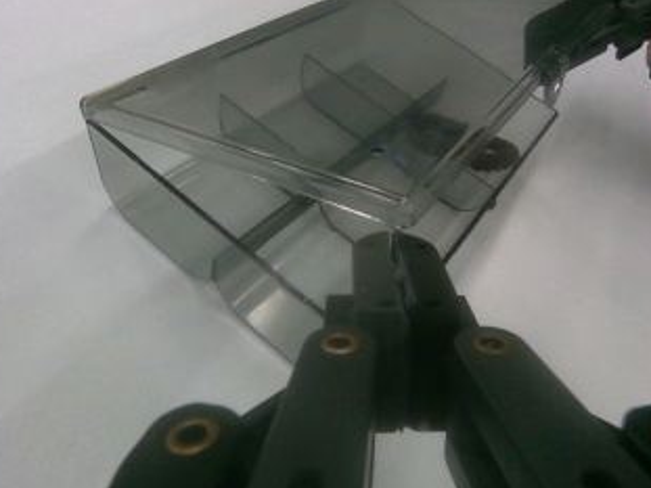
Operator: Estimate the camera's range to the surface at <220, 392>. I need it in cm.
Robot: 15.5 centimeters or so.
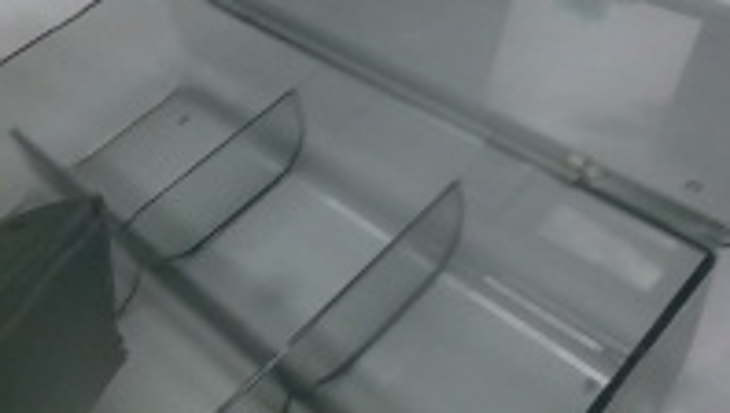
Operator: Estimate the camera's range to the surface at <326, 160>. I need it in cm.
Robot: 23.5 centimeters or so.
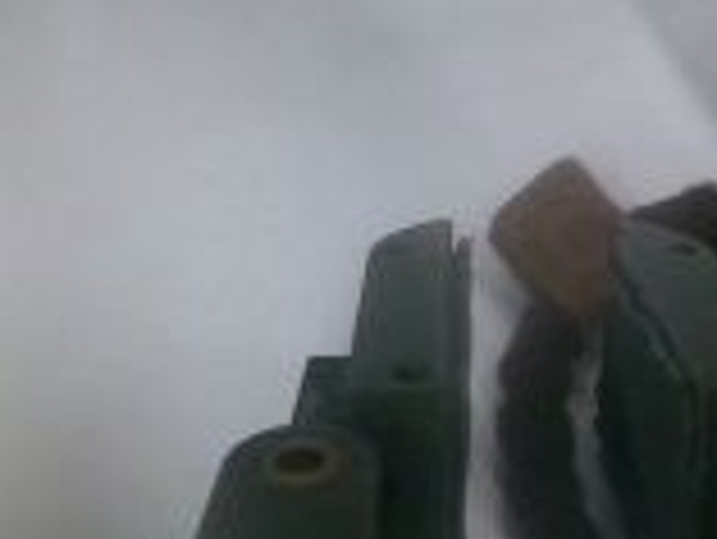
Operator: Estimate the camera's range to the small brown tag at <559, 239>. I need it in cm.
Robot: 11.6 centimeters or so.
